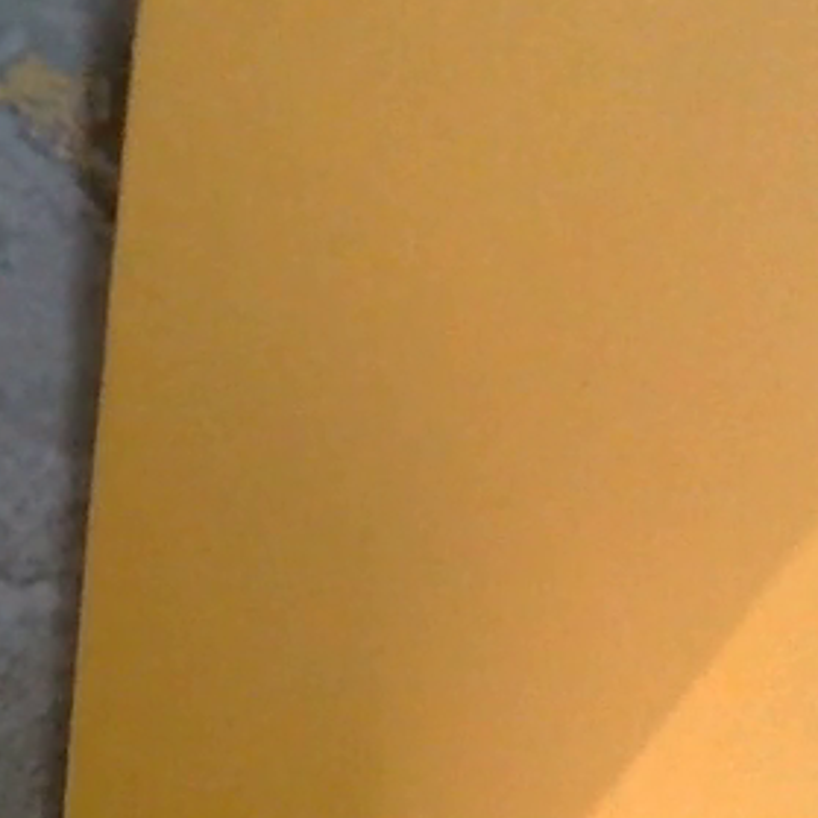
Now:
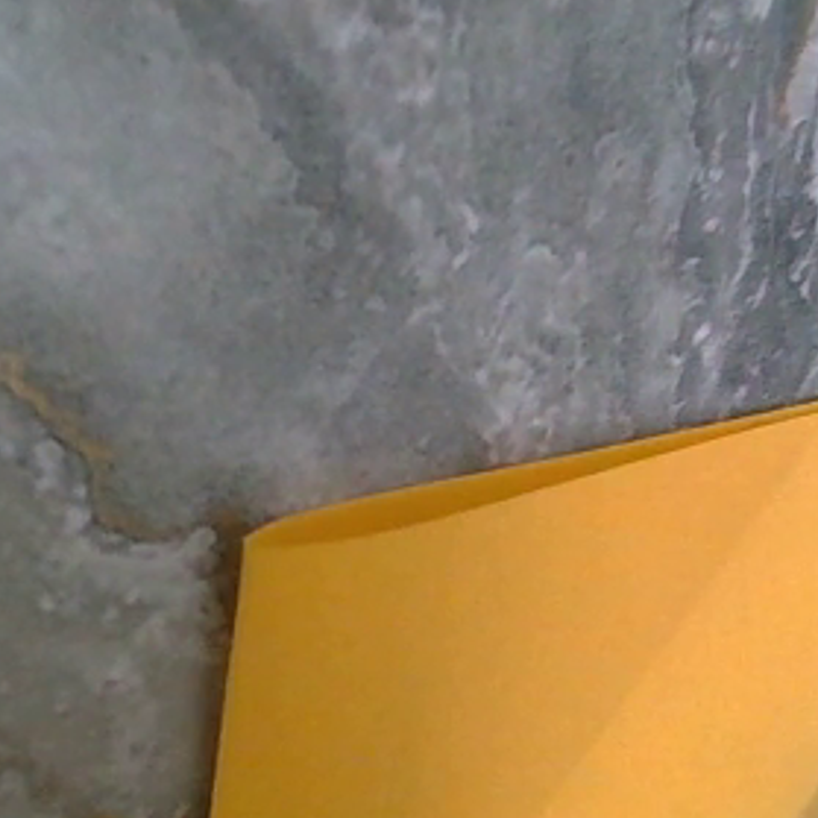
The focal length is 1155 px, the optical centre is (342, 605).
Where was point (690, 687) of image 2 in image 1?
[768, 236]
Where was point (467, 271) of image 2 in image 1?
out of view
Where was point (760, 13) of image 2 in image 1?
out of view
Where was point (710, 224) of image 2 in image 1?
out of view
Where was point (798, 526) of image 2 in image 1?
out of view
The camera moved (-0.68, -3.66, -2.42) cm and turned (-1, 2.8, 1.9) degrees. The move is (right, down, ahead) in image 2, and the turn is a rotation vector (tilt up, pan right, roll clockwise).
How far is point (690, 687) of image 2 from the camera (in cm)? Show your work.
In image 1: (768, 236)
Lens distortion: small
With the camera's turn undone = (768, 236) rotated by (1, -2.8, -1.9) degrees = (695, 207)
Parallax in y = 207 − 687 = -480 px
Pixels from centre = 207 − 605 = -398 px
Depth = (focal length × move down − pixels from centre × move ahead) ÷ parallax = (1155 × (-3.66) − (-398) × (-2.42)) ÷ (-480) = (-4227.3 − 963.16) ÷ (-480) = -5190.46 ÷ (-480) = 10.8 cm
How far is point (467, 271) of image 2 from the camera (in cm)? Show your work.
In image 1: out of view, so can't triangulate
Depth by eye ≈ 6.9 cm
